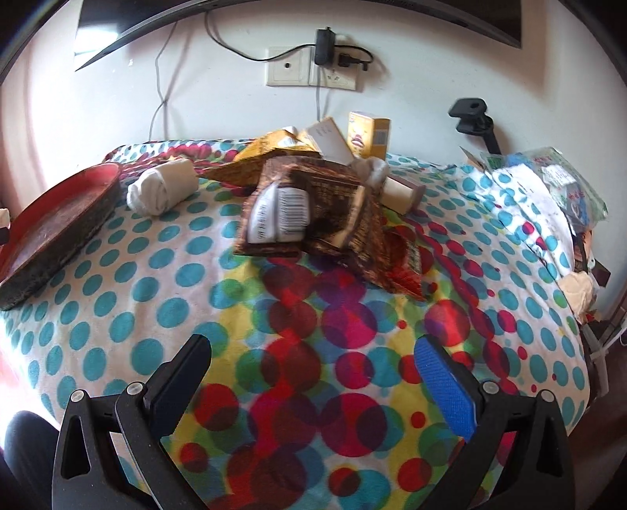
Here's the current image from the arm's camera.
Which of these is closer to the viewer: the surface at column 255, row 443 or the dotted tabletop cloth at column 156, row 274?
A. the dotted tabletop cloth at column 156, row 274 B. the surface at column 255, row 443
B
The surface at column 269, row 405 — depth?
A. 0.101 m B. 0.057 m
A
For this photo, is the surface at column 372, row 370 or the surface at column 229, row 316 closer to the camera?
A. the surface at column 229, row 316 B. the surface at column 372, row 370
B
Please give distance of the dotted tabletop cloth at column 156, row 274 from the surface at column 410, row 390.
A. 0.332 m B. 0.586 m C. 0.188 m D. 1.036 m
C
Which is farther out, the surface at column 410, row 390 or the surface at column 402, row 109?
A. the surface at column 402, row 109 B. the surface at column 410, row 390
A
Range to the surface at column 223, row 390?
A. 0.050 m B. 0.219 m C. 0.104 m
C
